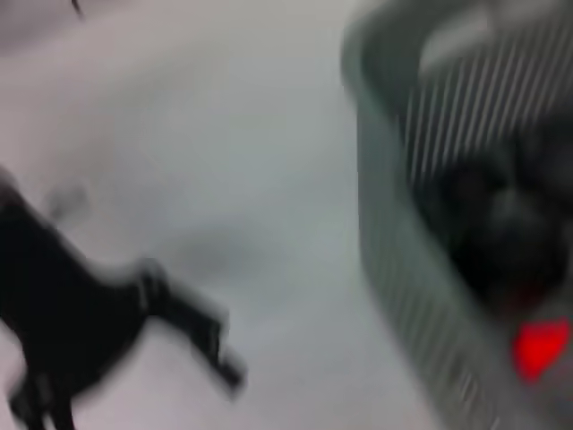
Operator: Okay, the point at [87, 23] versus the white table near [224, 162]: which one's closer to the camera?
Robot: the white table near [224, 162]
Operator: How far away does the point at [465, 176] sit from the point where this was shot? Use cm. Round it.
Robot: 44 cm
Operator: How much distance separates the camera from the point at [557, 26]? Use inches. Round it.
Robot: 14 in
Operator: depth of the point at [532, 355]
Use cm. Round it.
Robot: 40 cm
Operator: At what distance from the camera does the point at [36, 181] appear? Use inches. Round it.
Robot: 21 in
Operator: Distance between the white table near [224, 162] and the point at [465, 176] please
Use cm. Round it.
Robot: 22 cm
